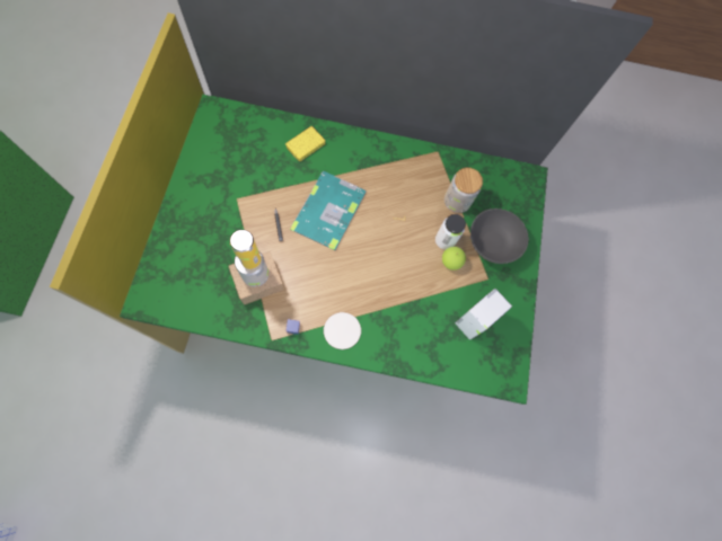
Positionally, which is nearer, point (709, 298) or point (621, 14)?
point (621, 14)

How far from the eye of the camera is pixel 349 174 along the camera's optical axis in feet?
4.927

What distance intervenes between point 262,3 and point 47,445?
1698mm

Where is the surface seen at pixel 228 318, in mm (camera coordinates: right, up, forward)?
(-367, -133, 1339)

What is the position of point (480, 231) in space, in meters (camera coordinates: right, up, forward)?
(0.359, 0.117, 1.458)

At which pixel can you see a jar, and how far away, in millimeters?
(450, 231), 1323 millimeters

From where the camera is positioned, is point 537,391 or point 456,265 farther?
point 537,391

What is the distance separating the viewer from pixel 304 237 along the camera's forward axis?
1427 mm

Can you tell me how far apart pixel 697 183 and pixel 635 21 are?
1.577m

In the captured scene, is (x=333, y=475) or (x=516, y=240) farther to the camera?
(x=333, y=475)

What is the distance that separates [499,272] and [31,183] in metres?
1.723

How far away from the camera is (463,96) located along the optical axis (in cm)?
143.3

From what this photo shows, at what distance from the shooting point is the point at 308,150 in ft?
4.885

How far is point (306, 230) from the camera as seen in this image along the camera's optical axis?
4.671ft

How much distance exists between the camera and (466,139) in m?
1.622

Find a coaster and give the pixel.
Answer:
(342, 330)

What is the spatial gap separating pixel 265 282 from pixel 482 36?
2.771 ft

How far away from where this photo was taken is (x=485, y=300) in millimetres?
1243

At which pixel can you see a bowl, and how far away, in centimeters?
[499, 236], 146.3 centimeters

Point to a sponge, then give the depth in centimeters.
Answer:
[305, 144], 149.4 centimeters

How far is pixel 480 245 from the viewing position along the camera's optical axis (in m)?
1.448
